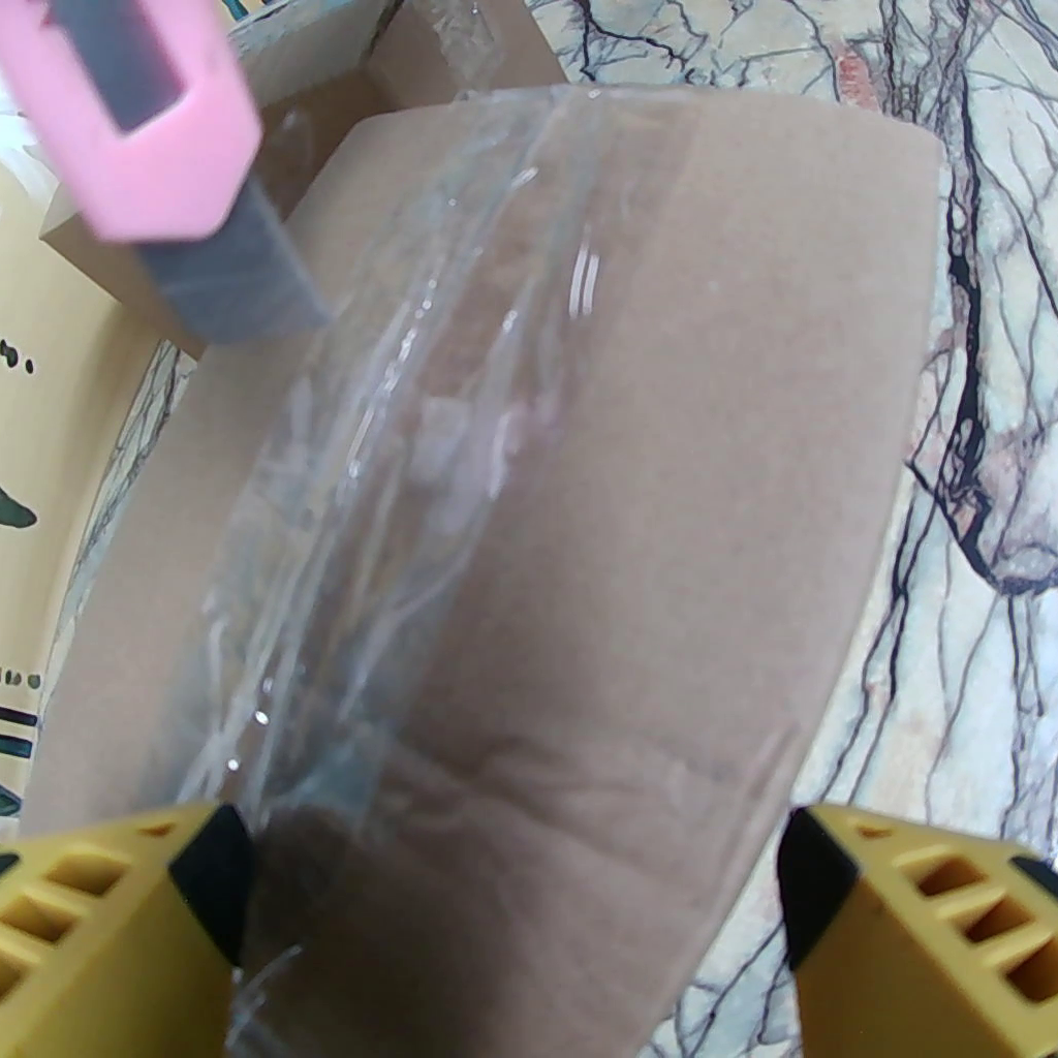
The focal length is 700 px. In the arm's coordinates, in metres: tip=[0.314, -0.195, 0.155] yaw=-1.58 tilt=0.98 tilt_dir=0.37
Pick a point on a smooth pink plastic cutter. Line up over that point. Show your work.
Smooth pink plastic cutter: pixel (153, 113)
Spot straight below the gripper: (480, 826)
Error right in the picture ≈ -0.002 m
Error up in the picture ≈ 0.070 m
Picture right, in the arm's axes = (cos(yaw), sin(yaw)) = (cos(-1.58), sin(-1.58)) = (-0.009, -1.000)
Picture up, in the arm's axes = (-sin(yaw), cos(yaw)) = (1.000, -0.009)
Move = error right · picture right + error up · picture up = -0.002 · (-0.009, -1.000) + 0.070 · (1.000, -0.009) = (0.070, 0.001) m
Goal = tip + move = (0.314, -0.195) + (0.070, 0.001) = (0.384, -0.194) m
Length of the move = √(0.070² + 0.001²) = 0.070 m
Lined up to begin with (within 0.02 m)? 0.070 ≥ 0.02, so no
